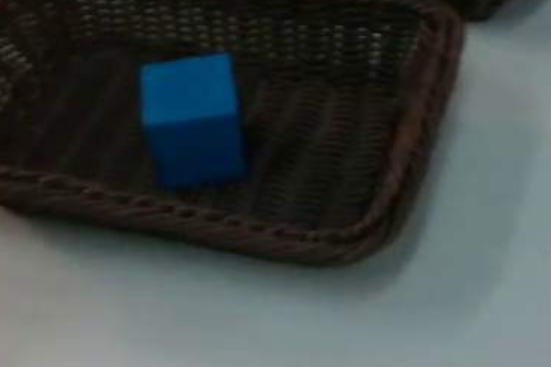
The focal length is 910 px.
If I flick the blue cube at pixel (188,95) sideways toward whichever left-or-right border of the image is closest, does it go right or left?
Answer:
left
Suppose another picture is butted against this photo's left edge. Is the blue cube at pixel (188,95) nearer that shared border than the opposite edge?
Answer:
yes
